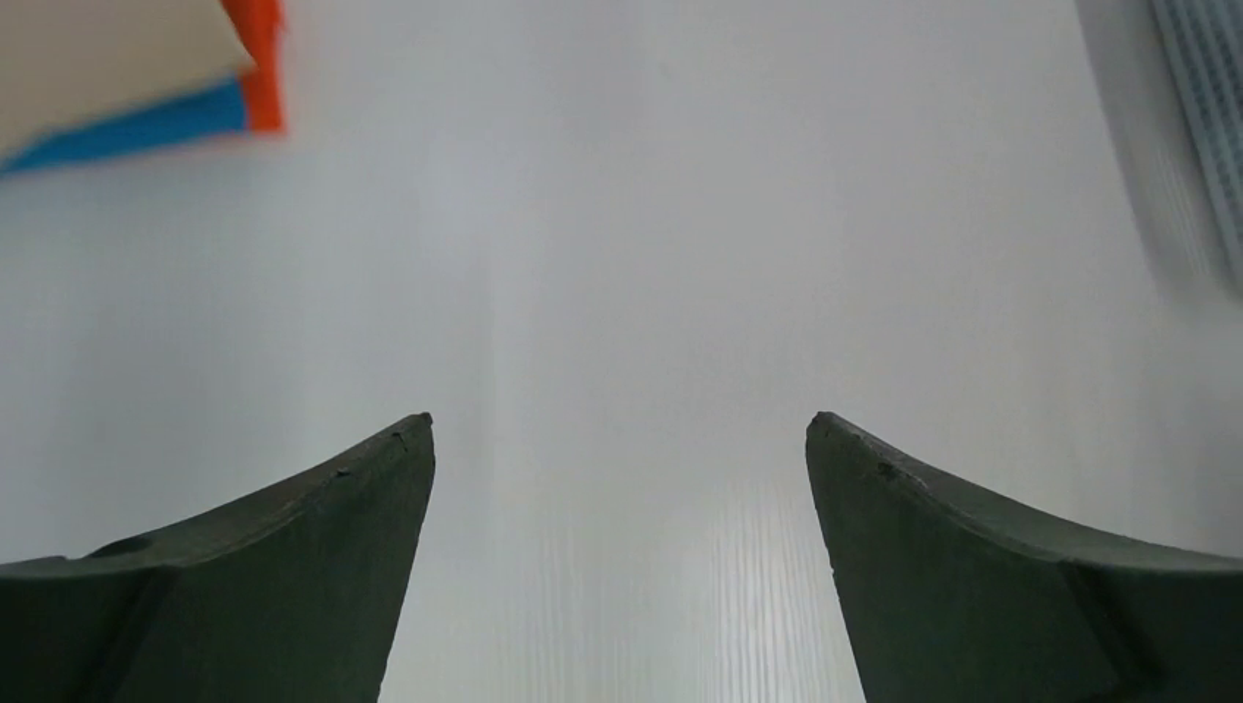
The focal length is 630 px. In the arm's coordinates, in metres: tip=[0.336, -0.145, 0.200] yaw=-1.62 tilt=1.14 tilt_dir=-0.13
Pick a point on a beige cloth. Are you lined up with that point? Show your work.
Beige cloth: at (101, 57)
Where the gripper would land, going straight down: (562, 483)
Gap right in the image ≈ -0.234 m
Gap up in the image ≈ 0.201 m
Image right, in the arm's axes = (cos(yaw), sin(yaw)) = (cos(-1.62), sin(-1.62)) = (-0.049, -0.999)
Image up, in the arm's axes = (-sin(yaw), cos(yaw)) = (0.999, -0.049)
Move = gap right * image right + gap up * image up = -0.234 * (-0.049, -0.999) + 0.201 * (0.999, -0.049) = (0.212, 0.224) m
Target = tip + move = (0.336, -0.145) + (0.212, 0.224) = (0.548, 0.079) m
Length of the move = sqrt(0.212^2 + 0.224^2) = 0.308 m
Lined up (within 0.02 m)? 0.308 >= 0.02, so no
